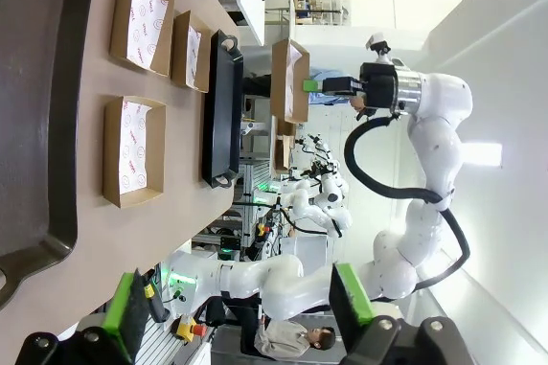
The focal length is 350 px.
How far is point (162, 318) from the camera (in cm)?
86.5
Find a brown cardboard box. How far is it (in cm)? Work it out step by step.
Location: (155, 116)
Endpoints: (134, 97), (134, 205)
Apparent size = 205 − 97 = 108 px
Physical size ≈ 15.7 cm
Depth = focal length × physical size / apparent size = 350 × 15.7 / 108 = 50.9 cm
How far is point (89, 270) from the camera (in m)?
0.40
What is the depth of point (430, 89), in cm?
59.2
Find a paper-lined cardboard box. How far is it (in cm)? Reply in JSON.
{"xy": [141, 39], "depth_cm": 49.2}
